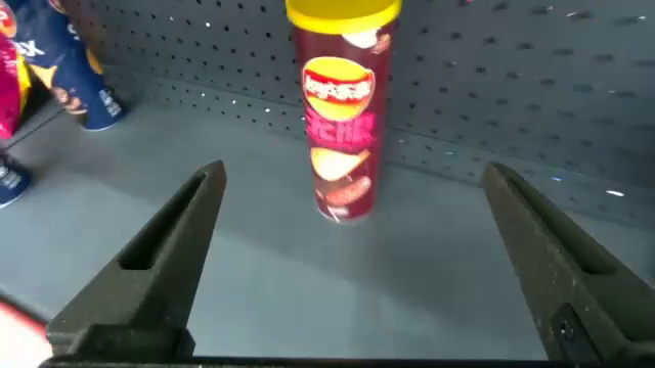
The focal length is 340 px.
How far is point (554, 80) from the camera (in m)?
0.26
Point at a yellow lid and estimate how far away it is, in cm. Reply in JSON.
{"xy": [333, 16], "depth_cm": 19.4}
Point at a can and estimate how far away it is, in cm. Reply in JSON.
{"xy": [37, 27], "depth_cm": 34.9}
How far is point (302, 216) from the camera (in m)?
0.35
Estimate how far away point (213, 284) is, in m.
0.31
